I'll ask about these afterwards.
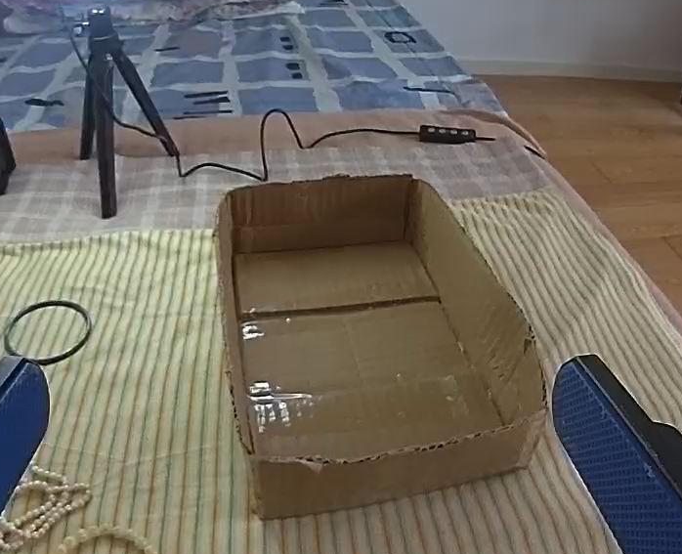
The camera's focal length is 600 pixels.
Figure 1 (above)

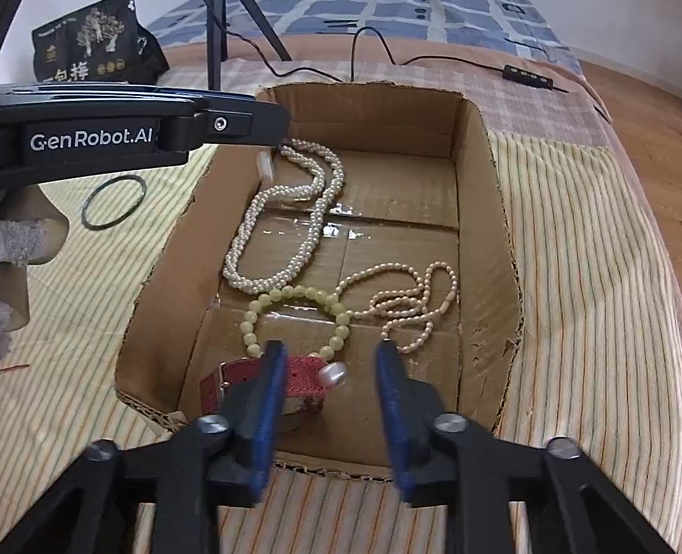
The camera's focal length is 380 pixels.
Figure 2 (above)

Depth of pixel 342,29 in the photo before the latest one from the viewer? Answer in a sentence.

Pixel 342,29 in the photo before the latest one is at a depth of 1.182 metres.

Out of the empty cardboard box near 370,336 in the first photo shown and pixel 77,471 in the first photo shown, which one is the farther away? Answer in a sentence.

Of the empty cardboard box near 370,336 in the first photo shown and pixel 77,471 in the first photo shown, the one sitting further away is the empty cardboard box near 370,336 in the first photo shown.

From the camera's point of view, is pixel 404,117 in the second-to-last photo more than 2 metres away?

No.

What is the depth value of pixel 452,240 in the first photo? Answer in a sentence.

Pixel 452,240 in the first photo lies at roughly 0.445 metres from the camera.

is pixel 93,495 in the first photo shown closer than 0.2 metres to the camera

No.

